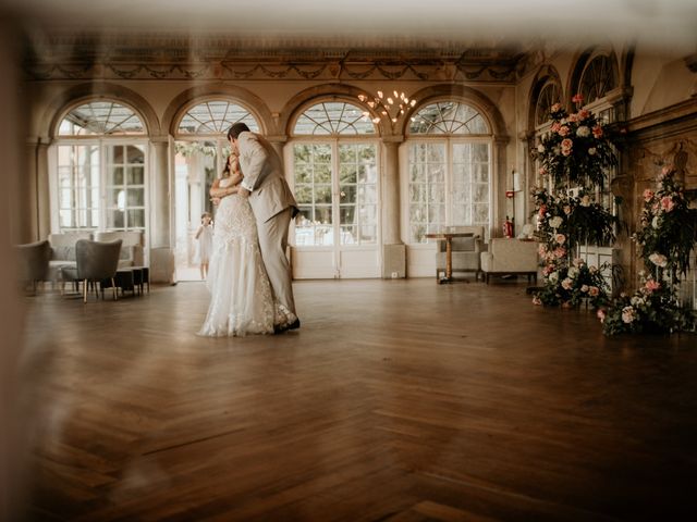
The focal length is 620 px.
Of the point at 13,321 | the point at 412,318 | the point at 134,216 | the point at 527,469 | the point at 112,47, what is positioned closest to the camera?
the point at 13,321

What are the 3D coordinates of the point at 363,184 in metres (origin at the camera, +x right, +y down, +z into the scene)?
(0.23, -1.20, 9.65)

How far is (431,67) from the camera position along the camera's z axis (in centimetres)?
938

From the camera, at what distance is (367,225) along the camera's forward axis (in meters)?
9.66

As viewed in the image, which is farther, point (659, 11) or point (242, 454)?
point (242, 454)

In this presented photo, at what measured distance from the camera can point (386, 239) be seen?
952 cm

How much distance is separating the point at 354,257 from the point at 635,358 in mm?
6613

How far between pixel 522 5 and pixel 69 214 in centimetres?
969

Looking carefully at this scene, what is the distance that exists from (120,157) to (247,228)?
6.33 metres

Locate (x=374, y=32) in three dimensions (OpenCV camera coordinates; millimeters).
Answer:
(22, -193, 518)

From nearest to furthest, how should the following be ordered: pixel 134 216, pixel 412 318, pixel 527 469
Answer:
pixel 527 469 → pixel 412 318 → pixel 134 216

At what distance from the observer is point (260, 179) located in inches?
161

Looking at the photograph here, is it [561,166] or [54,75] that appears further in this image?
[561,166]

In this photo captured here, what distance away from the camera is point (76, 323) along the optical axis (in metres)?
4.70

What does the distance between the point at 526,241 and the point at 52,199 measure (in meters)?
6.60

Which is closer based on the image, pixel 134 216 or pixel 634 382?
pixel 634 382

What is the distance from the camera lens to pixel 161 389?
98.7 inches

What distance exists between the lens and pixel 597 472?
152 cm

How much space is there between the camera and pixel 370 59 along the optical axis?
9.03m

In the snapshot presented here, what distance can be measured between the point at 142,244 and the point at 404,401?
703 centimetres

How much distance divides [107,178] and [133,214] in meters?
0.66

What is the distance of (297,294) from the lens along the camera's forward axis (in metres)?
7.09

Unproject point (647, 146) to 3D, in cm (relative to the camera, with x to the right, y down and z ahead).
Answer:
(254, -98, 524)
